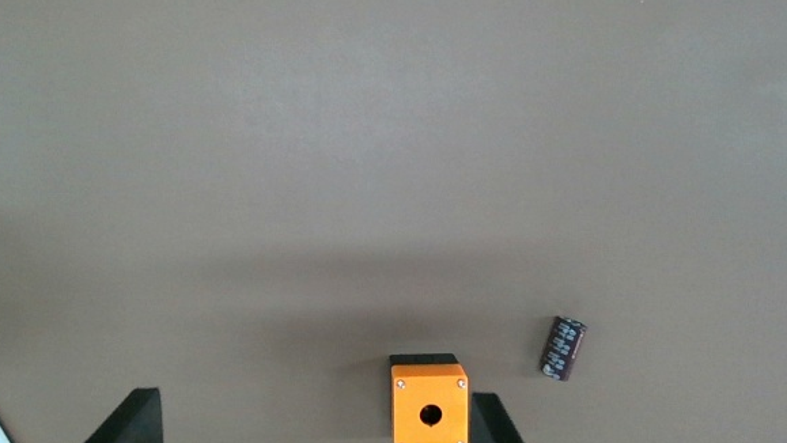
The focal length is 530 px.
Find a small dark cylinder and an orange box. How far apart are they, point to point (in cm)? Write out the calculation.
Small dark cylinder: at (566, 349), depth ≈ 54.5 cm
Orange box: at (430, 405), depth ≈ 52.8 cm
Difference across the image ≈ 15.3 cm
Depth difference = 54.5 - 52.8 = 1.7 cm
Straight-line distance = √(difference across the image² + depth difference²) = √(15.3² + 1.7²) = 15.4 cm
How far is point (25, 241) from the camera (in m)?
0.554
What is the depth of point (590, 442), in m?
0.582
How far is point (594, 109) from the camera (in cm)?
54.7
